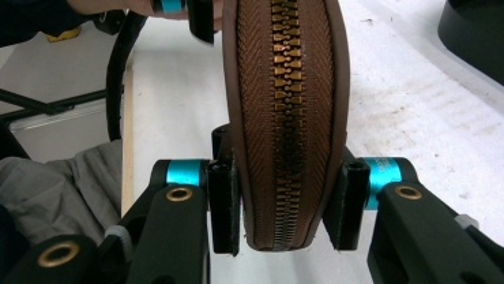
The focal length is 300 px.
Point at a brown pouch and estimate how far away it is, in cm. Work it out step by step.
Pixel: (286, 60)
Opposite edges: (230, 125), (345, 125)
Size in the image = 345 - 230 = 115 px
True size ~ 3.2 cm
Depth = focal length * true size / size in the image = 300 * 3.2 / 115 = 8.3 cm
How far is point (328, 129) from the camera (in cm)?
8.3
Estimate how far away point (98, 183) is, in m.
0.346
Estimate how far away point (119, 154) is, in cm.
38.0
